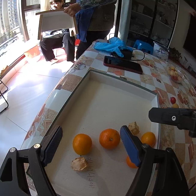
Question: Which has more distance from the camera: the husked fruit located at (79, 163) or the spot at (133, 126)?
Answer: the spot at (133, 126)

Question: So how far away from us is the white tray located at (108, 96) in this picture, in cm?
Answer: 23.9cm

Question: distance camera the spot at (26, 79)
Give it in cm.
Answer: 104.0cm

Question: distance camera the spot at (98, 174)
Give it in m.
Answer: 0.125m

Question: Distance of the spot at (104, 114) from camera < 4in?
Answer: no

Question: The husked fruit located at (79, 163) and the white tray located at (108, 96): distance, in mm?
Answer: 172mm

